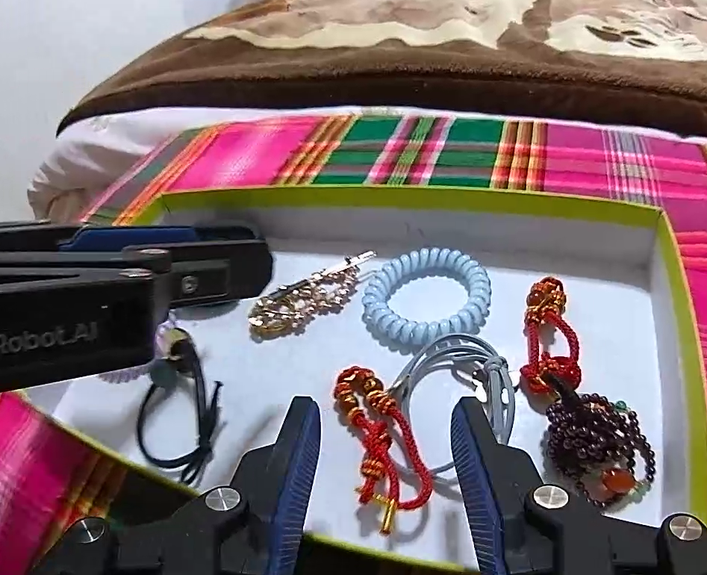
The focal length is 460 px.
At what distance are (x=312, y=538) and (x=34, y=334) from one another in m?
0.084

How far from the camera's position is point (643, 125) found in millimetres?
340

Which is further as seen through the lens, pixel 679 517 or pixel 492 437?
pixel 492 437

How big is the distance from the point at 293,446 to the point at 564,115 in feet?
1.301

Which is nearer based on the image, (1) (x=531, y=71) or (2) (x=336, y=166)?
(2) (x=336, y=166)

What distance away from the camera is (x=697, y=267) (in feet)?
0.571

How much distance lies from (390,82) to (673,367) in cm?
40.0

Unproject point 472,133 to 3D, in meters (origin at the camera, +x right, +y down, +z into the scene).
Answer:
(0.080, -0.105, 0.291)

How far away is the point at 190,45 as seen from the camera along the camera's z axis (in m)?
0.718

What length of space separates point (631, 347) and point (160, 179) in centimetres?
35.0

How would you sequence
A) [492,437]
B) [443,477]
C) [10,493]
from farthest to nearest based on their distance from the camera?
[10,493] > [443,477] > [492,437]

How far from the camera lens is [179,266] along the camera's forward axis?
4.76 inches

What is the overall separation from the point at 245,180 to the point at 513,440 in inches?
9.76

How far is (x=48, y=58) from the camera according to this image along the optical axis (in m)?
1.123

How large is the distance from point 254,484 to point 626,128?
415 mm

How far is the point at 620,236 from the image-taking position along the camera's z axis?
0.176 meters

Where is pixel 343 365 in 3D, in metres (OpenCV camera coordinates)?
(-0.004, 0.031, 0.183)

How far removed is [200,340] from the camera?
21.0 centimetres

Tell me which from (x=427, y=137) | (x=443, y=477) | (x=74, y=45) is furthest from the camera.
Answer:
(x=74, y=45)

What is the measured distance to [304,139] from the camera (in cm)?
33.4

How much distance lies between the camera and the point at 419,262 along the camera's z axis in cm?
20.7

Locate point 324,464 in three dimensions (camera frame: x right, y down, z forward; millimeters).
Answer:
(-11, 63, 154)

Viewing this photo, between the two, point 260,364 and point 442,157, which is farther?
point 442,157
